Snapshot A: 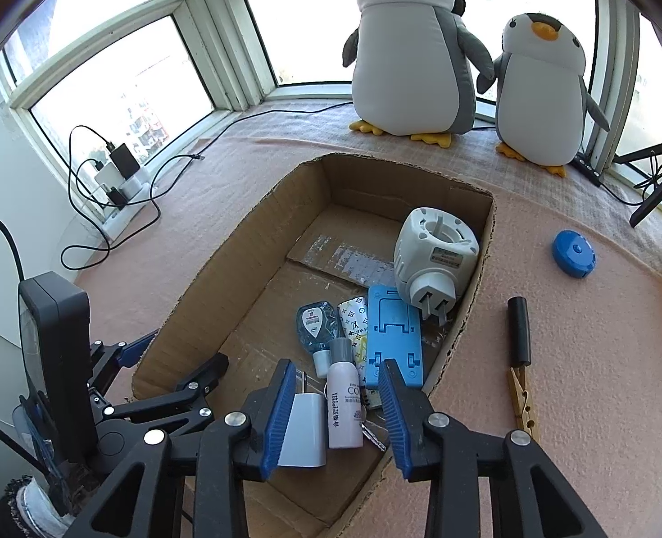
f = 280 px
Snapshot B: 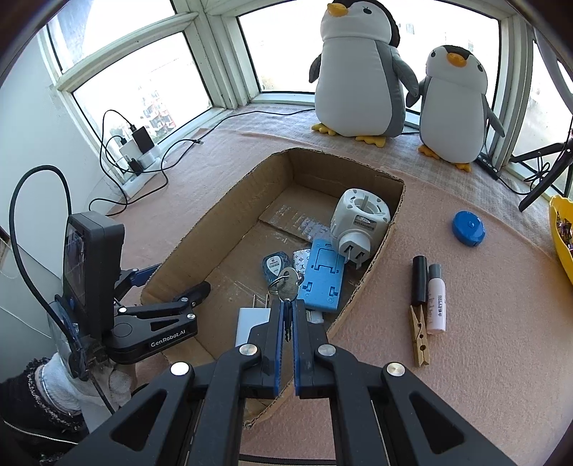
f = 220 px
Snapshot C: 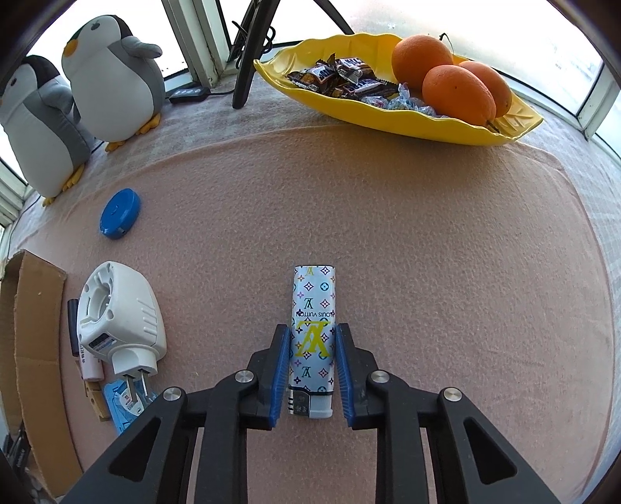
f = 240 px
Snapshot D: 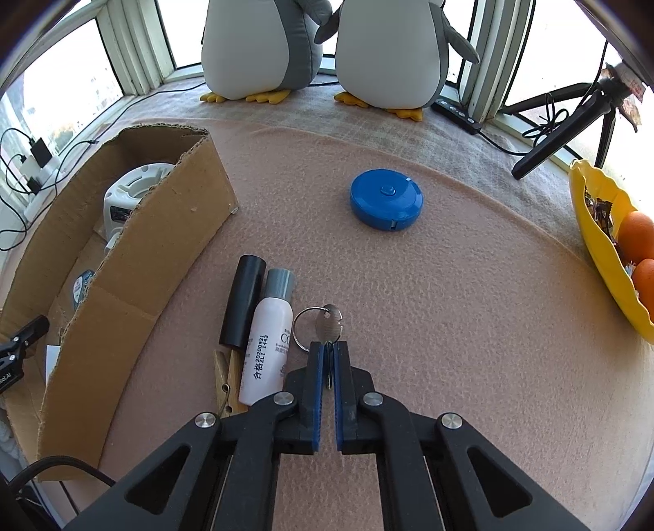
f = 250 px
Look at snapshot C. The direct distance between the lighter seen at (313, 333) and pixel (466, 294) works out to 10.0cm.
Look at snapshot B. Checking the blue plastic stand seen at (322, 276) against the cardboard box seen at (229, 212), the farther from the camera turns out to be the cardboard box.
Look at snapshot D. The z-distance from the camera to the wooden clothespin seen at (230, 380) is 11.2cm.
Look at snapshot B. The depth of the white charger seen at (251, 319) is 18.6cm.
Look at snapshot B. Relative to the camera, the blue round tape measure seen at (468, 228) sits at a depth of 20.4cm.
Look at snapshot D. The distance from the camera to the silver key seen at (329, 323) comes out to 13.1cm.
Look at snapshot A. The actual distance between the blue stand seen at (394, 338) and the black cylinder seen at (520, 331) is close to 9.3cm.
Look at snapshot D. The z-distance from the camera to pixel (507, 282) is 14.1cm.
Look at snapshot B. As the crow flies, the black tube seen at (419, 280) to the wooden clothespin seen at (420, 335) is 5.4cm.
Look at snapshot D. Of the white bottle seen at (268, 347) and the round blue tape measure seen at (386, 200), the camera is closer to the white bottle.
